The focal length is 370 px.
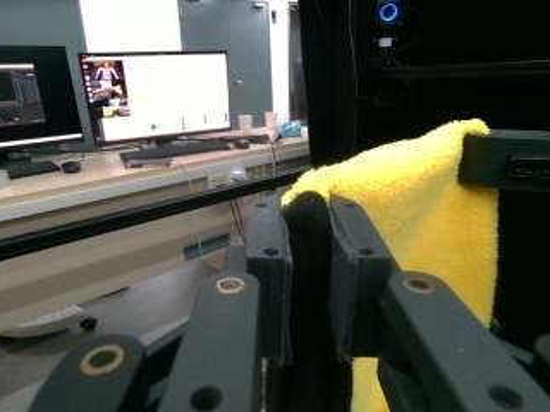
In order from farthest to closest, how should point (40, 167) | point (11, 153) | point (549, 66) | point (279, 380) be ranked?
point (11, 153)
point (40, 167)
point (549, 66)
point (279, 380)

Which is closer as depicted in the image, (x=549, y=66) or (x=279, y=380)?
(x=279, y=380)

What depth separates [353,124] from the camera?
4.385 feet

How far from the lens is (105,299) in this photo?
181.1 cm

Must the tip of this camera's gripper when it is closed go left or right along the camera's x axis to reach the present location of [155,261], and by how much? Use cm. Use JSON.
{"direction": "left", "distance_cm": 45.5}

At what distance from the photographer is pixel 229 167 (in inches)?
56.78

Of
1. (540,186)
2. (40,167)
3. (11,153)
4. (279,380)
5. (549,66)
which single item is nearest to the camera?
(279,380)

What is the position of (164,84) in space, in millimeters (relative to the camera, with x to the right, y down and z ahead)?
(-470, -513, 1566)

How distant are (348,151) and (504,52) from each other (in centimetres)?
54.8

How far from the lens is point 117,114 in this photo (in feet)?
4.907

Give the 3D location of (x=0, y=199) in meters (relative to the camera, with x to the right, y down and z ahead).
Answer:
(-0.773, -0.017, 1.023)

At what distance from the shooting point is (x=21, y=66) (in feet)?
4.253

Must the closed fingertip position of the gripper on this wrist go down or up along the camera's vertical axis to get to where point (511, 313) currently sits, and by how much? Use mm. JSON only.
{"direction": "down", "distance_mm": 365}

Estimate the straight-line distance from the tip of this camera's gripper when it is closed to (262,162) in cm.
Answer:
144.3

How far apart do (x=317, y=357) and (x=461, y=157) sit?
0.416 feet

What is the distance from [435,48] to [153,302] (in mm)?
1573

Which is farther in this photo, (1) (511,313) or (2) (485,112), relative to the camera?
(1) (511,313)

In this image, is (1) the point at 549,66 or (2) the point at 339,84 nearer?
(1) the point at 549,66

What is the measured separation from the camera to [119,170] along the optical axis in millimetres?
1284

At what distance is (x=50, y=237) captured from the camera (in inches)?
32.73

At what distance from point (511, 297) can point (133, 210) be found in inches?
49.52

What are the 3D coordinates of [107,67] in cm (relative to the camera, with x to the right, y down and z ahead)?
(-65.4, -53.9, 143.1)

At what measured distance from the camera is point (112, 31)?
389.7 cm

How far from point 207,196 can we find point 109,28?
368.2cm

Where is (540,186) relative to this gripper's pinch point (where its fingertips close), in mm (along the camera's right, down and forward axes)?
(108, -16, 50)

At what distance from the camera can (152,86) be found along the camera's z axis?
1.542 meters

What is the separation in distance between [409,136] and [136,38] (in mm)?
3705
